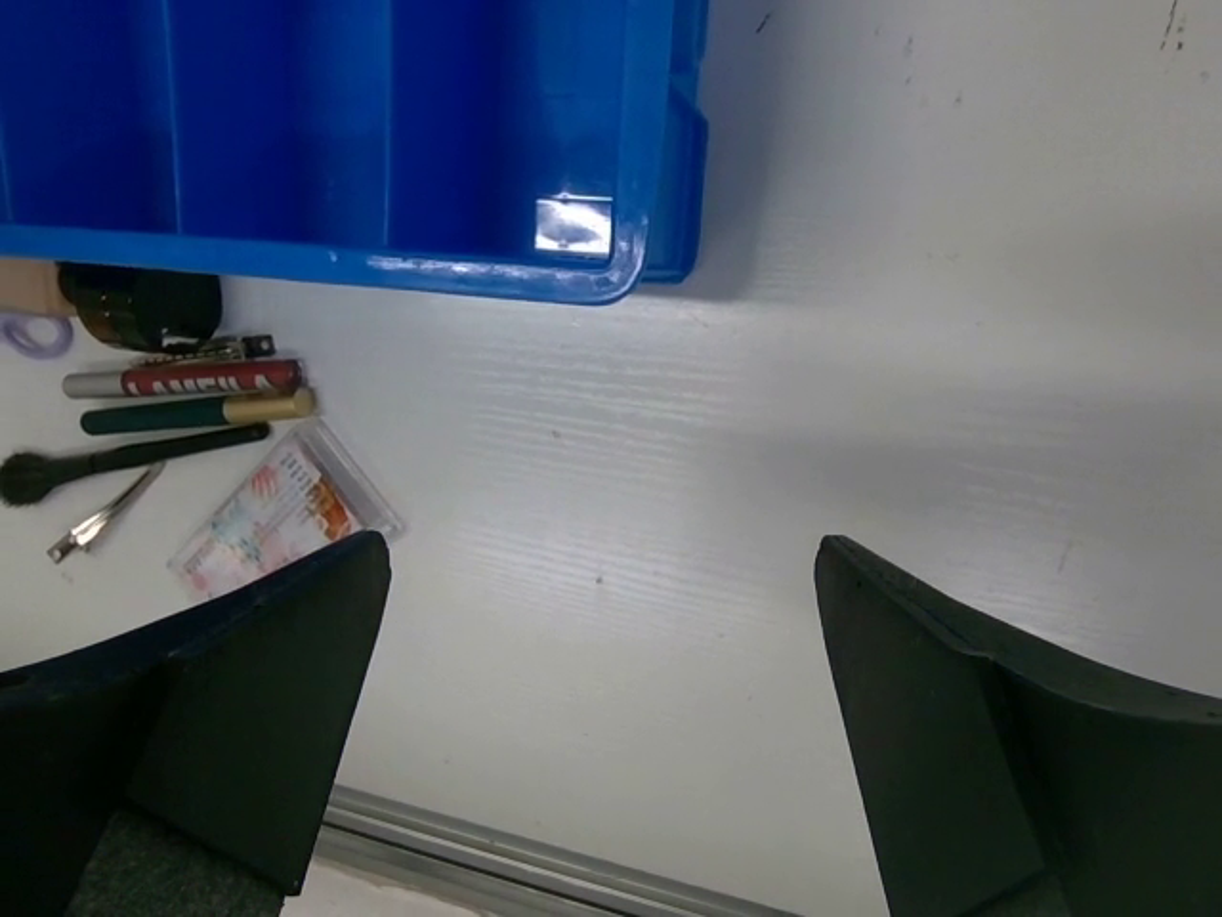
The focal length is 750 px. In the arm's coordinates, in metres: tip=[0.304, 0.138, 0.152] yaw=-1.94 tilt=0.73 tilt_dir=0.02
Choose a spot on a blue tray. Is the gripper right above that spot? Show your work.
Blue tray: pixel (485, 148)
Where the gripper would land: (734, 433)
Offset right in the picture ≈ -0.094 m
Offset up in the picture ≈ 0.103 m
Picture right, in the arm's axes = (cos(yaw), sin(yaw)) = (cos(-1.94), sin(-1.94)) = (-0.361, -0.933)
Picture up, in the arm's axes = (-sin(yaw), cos(yaw)) = (0.933, -0.361)
Move = offset right * picture right + offset up * picture up = -0.094 * (-0.361, -0.933) + 0.103 * (0.933, -0.361) = (0.130, 0.051) m
Target = tip + move = (0.304, 0.138) + (0.130, 0.051) = (0.434, 0.189) m
Length of the move = sqrt(0.130^2 + 0.051^2) = 0.140 m
Lined up (within 0.02 m)? 0.140 >= 0.02, so no
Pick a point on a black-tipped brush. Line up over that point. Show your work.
Black-tipped brush: pixel (31, 476)
Where the gripper would land: (734, 433)
Offset right in the picture ≈ -0.363 m
Offset up in the picture ≈ -0.042 m
Picture right, in the arm's axes = (cos(yaw), sin(yaw)) = (cos(-1.94), sin(-1.94)) = (-0.361, -0.933)
Picture up, in the arm's axes = (-sin(yaw), cos(yaw)) = (0.933, -0.361)
Move = offset right * picture right + offset up * picture up = -0.363 * (-0.361, -0.933) + (-0.042) * (0.933, -0.361) = (0.092, 0.354) m
Target = tip + move = (0.304, 0.138) + (0.092, 0.354) = (0.396, 0.492) m
Length of the move = sqrt(0.092^2 + 0.354^2) = 0.366 m
Lined up already (within 0.02 m)? 0.366 >= 0.02, so no
